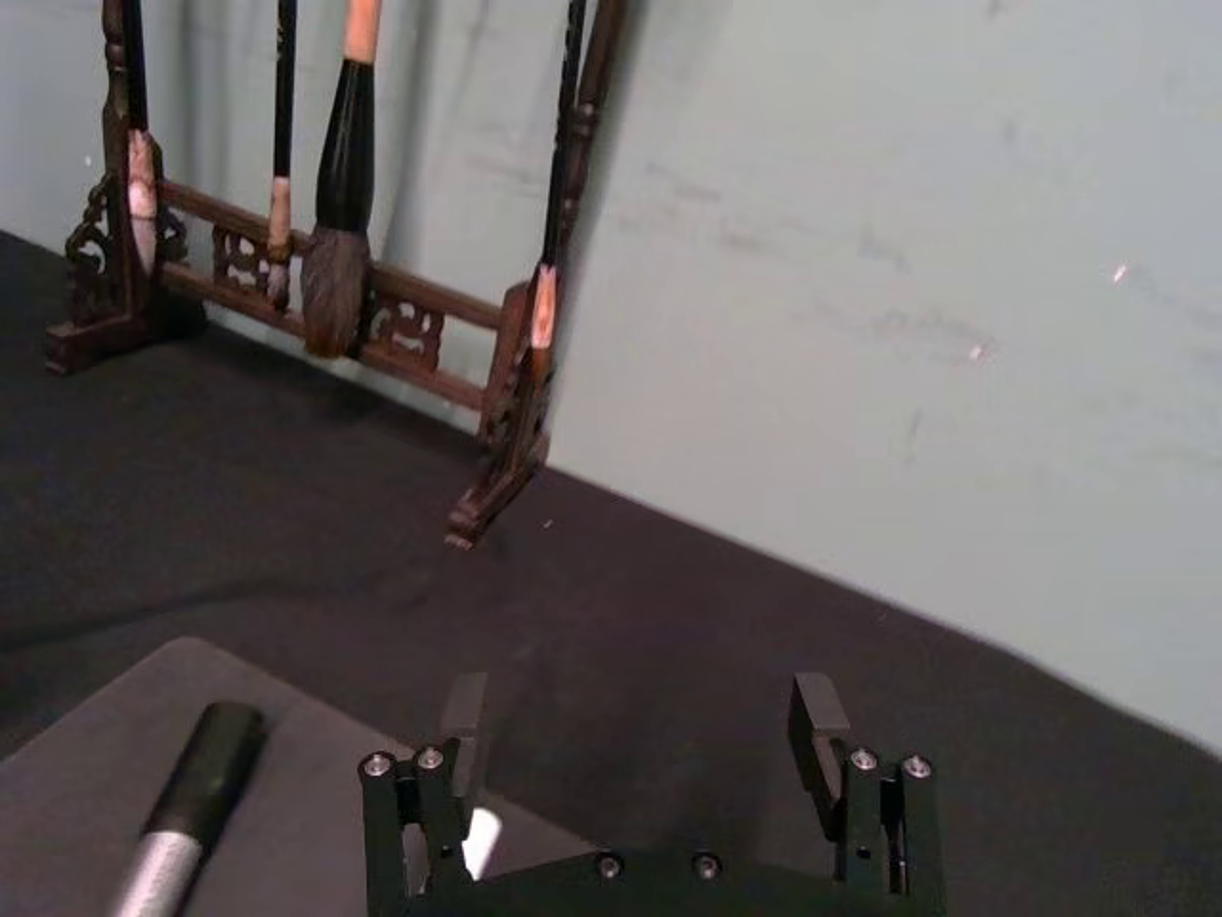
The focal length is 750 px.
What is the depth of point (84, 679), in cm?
26.7
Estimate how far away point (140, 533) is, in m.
0.331
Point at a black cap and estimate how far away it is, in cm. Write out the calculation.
Location: (212, 774)
Edge pixels: (180, 832), (246, 705)
Apparent span = √((246 − 180)² + (832 − 705)²) = 143 px
True span ≈ 4.2 cm
Depth = focal length × true span ÷ apparent span = 750 × 4.2 ÷ 143 = 22.0 cm
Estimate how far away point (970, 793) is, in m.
0.316
